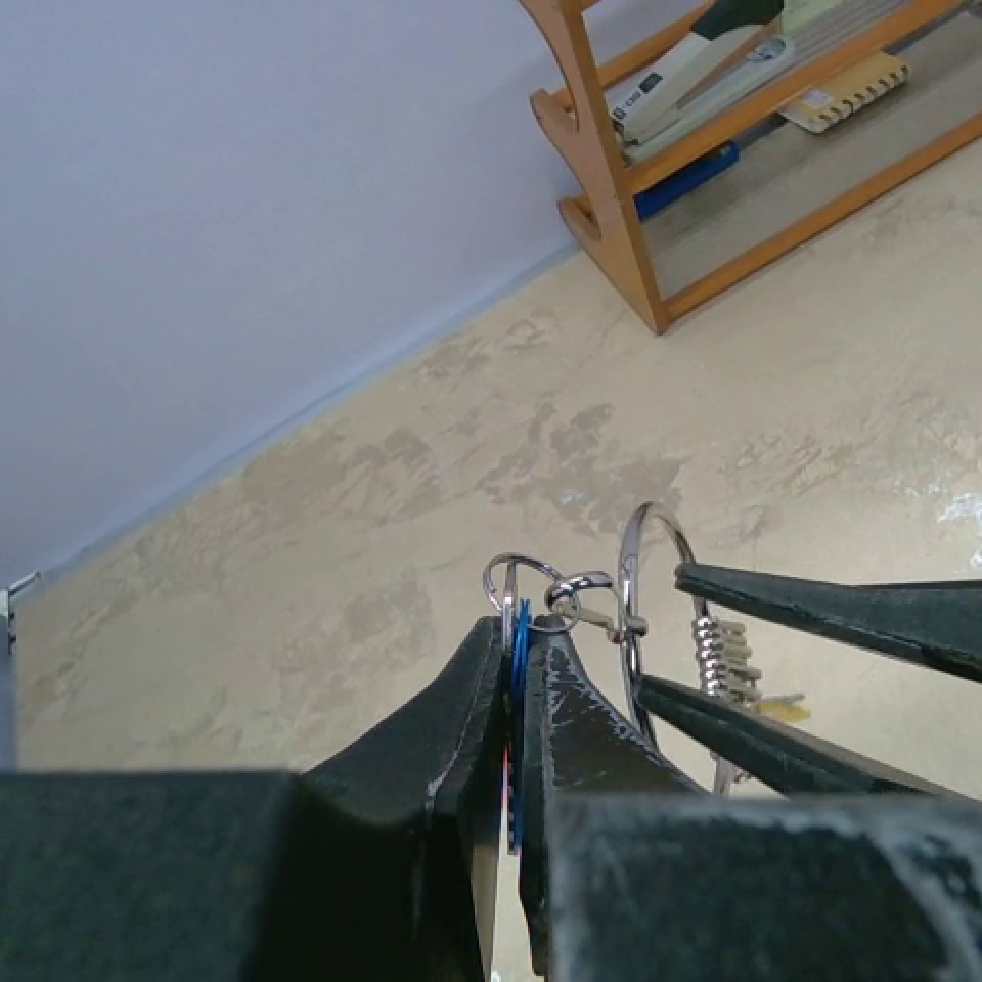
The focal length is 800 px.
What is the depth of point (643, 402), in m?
0.661
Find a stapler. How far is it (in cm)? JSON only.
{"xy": [731, 52], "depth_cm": 55.6}
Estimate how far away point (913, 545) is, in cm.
53.3
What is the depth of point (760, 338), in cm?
65.5
